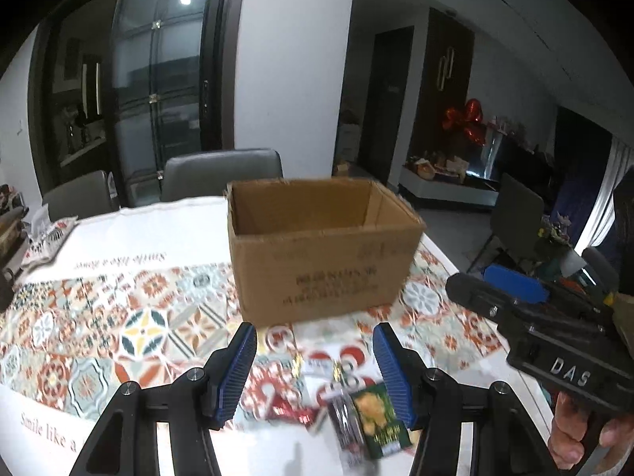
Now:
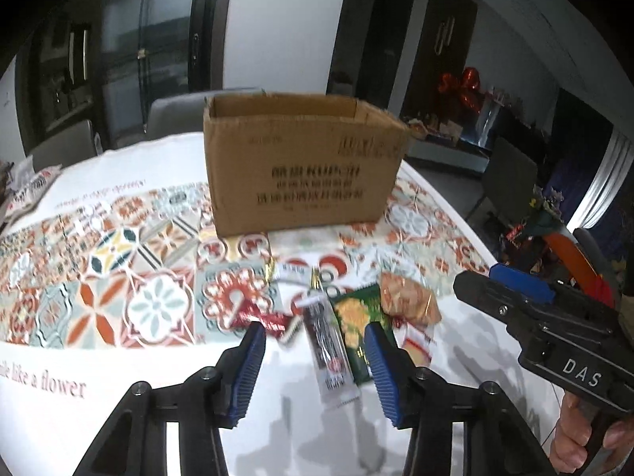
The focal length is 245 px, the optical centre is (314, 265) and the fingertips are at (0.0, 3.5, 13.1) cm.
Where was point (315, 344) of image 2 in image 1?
[338, 431]
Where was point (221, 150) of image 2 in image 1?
[250, 266]
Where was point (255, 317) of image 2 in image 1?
[288, 411]
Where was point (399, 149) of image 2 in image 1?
[413, 246]
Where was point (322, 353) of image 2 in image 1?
[344, 438]
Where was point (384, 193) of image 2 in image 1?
[399, 282]
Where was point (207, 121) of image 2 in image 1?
[232, 239]
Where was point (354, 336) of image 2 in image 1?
[371, 426]
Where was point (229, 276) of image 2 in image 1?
[260, 369]
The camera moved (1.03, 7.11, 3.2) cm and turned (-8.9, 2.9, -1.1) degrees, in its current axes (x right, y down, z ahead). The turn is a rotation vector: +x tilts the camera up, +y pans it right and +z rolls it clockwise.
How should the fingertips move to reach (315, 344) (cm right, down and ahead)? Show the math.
Same point in image 1: (338, 431)
Lens distortion: too large to triangulate
Depth ≈ 21.0 cm
Right of the camera ≈ 0.1 cm
Down from the camera ≈ 7.0 cm
Offset = (right, down, depth) - fingertips = (0.1, 7.0, 21.0) - (0.0, 3.5, 13.1) = (0.1, 3.5, 7.9) cm
If I closed now, would that point be between the fingertips? no
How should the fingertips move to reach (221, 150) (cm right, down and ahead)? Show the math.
Same point in image 1: (250, 266)
Lens distortion: too large to triangulate
Depth ≈ 20.2 cm
Right of the camera ≈ -8.9 cm
Down from the camera ≈ -10.9 cm
Offset = (right, down, depth) - fingertips = (-8.9, -10.9, 20.2) - (0.0, 3.5, 13.1) = (-8.9, -14.4, 7.1) cm
If I closed now, would that point be between the fingertips? no
